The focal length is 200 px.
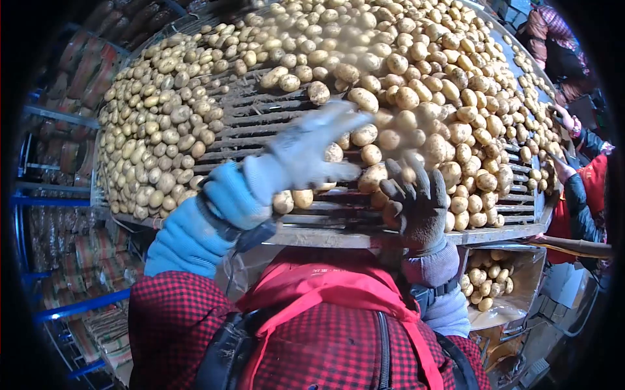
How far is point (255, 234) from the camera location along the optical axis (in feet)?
0.905

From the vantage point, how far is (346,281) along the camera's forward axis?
0.858 feet

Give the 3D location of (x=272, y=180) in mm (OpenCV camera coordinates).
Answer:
(-52, -23, 234)

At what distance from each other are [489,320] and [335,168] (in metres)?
0.666

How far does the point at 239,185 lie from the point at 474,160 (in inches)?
19.54

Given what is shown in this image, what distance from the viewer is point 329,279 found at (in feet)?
0.845

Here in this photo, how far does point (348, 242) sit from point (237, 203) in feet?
0.762

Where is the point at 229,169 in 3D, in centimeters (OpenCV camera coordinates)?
(-10.4, -3.6, 22.2)

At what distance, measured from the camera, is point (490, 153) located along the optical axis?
0.335m

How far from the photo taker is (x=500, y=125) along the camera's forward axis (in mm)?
308

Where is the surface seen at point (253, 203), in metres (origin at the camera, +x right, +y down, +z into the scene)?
(-0.072, 0.005, 0.223)

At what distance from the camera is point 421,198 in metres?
0.316

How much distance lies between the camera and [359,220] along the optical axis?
42.2 cm

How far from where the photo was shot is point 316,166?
24.5 cm

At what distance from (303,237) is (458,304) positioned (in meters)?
0.339

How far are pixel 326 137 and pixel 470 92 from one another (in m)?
0.380

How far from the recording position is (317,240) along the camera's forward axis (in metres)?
0.378
